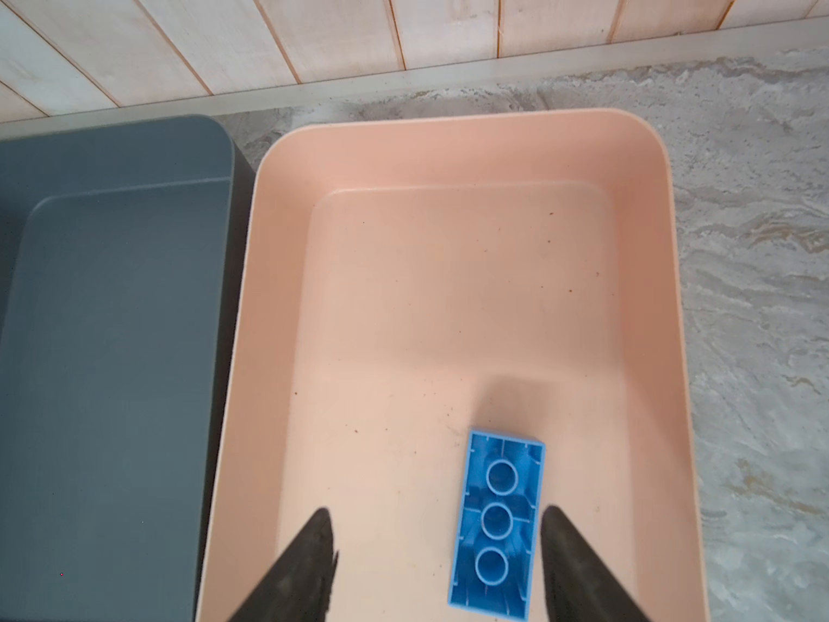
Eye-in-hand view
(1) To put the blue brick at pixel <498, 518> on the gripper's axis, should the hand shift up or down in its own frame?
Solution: Down.
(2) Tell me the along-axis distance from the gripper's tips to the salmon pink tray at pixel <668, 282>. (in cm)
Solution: ~7.3 cm.
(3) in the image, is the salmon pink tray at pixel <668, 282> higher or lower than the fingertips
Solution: Higher.
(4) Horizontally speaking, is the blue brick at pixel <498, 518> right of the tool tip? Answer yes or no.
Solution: Yes.
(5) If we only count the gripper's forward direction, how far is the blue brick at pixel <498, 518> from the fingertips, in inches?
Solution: ~1.5 in.
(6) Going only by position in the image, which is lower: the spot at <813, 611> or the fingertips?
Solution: The spot at <813, 611>.
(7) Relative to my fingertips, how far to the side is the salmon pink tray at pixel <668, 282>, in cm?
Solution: 9.5 cm to the right.
